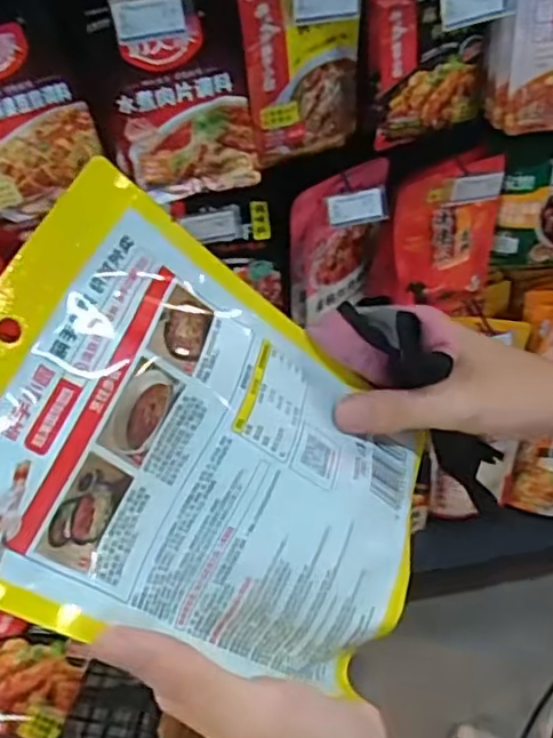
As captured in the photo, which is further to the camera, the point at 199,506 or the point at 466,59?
the point at 466,59

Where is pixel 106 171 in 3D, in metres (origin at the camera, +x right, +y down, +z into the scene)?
(-0.072, -0.085, 0.294)

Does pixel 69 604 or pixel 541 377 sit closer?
pixel 69 604

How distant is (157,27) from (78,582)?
56.9 cm

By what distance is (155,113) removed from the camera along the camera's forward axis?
781 mm

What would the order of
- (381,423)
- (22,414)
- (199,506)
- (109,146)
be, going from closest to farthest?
(22,414) < (199,506) < (381,423) < (109,146)

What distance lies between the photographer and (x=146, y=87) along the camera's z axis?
2.497ft

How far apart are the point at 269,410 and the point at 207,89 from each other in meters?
0.57

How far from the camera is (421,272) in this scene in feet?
3.24

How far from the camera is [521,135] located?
890 millimetres

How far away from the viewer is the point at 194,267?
1.060 feet

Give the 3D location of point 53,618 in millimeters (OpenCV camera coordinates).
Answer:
(-79, 87, 264)

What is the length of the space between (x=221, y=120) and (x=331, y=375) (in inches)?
21.22

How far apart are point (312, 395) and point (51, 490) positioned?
133 millimetres

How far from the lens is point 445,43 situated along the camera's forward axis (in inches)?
33.20

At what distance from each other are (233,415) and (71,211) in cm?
11.1

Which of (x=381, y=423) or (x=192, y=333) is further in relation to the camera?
(x=381, y=423)

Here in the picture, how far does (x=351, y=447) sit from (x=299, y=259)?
659mm

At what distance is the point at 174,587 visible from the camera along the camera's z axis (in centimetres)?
30.2

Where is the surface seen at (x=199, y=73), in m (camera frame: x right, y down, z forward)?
(-0.086, -0.335, 0.763)

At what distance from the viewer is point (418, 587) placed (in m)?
1.51

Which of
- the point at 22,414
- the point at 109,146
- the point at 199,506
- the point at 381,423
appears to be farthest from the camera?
the point at 109,146

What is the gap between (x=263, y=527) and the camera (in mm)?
318
